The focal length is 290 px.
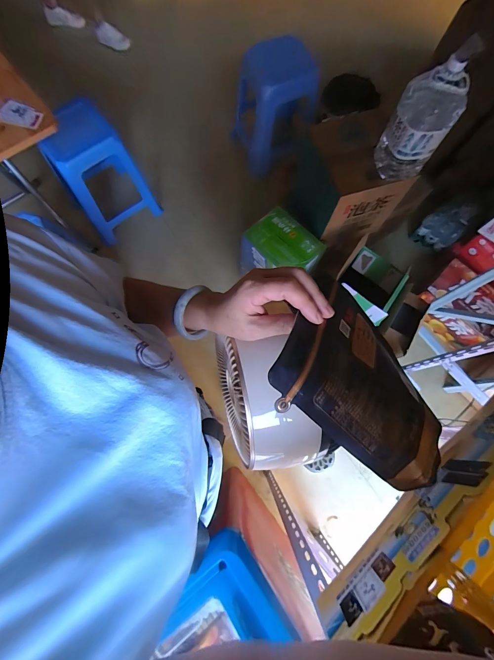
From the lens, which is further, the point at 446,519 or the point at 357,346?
the point at 446,519

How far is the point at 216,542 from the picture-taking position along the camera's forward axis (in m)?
0.542

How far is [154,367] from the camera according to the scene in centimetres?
25.7

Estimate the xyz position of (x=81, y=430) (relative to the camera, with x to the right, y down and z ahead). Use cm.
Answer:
(-11.2, 6.8, 20.0)

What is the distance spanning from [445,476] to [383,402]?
0.766 ft

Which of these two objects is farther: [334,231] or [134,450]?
[334,231]

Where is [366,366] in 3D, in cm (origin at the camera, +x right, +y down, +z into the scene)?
(12.1, 3.7, 29.7)

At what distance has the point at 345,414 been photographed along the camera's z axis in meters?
0.266

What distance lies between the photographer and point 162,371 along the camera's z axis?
0.854 ft

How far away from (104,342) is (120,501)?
11.7 cm

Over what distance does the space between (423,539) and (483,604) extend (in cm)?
11.4

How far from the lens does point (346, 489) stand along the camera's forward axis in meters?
1.223

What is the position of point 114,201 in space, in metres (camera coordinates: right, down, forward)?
(-0.630, -0.609, 1.396)

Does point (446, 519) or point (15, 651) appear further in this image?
point (446, 519)

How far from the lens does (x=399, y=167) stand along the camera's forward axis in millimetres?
913

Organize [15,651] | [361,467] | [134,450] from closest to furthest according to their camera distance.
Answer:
[15,651]
[134,450]
[361,467]

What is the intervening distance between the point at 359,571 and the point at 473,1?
2.043 meters

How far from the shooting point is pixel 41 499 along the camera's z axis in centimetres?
17.0

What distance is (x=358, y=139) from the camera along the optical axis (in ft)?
3.354

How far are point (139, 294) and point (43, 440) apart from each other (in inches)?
10.11

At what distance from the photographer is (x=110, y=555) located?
7.22 inches

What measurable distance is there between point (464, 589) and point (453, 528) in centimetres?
11.8

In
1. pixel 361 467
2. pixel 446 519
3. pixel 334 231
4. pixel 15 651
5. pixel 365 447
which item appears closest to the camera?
pixel 15 651
